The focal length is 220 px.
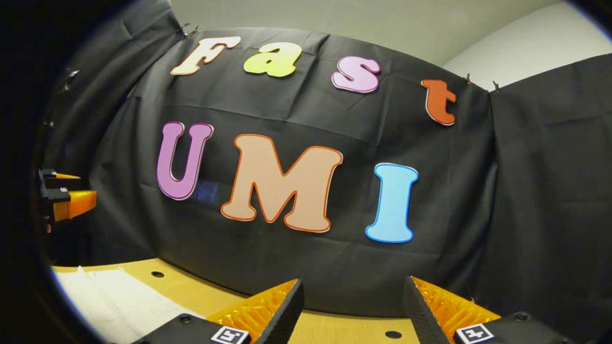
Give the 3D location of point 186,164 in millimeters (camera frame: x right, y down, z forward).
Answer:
(-442, -43, 689)

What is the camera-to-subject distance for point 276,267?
665 mm

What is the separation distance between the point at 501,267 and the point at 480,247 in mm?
145

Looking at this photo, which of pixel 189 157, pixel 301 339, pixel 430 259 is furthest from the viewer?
pixel 189 157

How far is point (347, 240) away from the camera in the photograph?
2.142ft

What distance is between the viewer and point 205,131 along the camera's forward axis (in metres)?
0.700

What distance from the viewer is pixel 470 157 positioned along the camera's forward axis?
69.9cm

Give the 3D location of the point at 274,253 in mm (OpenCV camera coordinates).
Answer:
(-121, 310, 676)

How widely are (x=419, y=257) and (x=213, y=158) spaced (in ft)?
2.668

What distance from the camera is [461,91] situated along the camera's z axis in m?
0.816

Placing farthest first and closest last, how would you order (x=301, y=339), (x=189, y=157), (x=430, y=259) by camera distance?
(x=189, y=157) > (x=430, y=259) > (x=301, y=339)

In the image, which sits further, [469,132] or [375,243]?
[469,132]

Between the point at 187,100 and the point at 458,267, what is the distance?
51.36 inches

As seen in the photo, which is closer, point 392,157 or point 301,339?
point 301,339

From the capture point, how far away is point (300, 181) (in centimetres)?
70.7

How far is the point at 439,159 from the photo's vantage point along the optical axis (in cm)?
71.0

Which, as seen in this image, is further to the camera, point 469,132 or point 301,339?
point 469,132

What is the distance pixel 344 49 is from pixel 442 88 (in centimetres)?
51.5

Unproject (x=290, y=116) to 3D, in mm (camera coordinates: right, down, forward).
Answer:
(-62, -225, 748)

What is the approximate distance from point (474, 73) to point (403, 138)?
1.407m

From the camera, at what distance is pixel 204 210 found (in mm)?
685

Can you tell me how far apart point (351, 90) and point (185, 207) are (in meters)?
0.797

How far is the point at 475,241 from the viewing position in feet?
1.958
